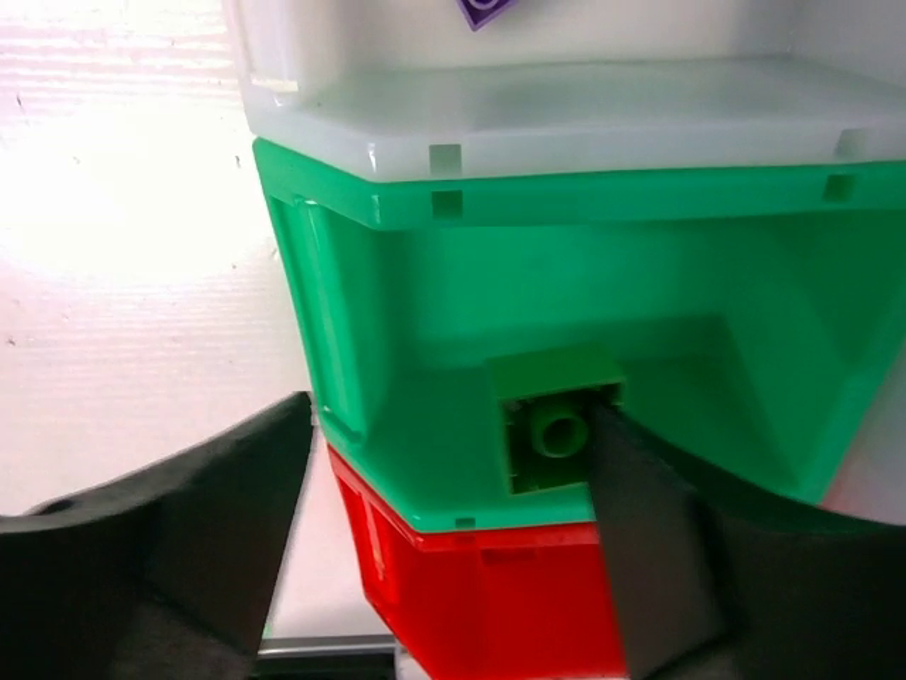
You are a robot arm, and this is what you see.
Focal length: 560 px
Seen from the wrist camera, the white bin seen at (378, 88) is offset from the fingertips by 1.9 cm left.
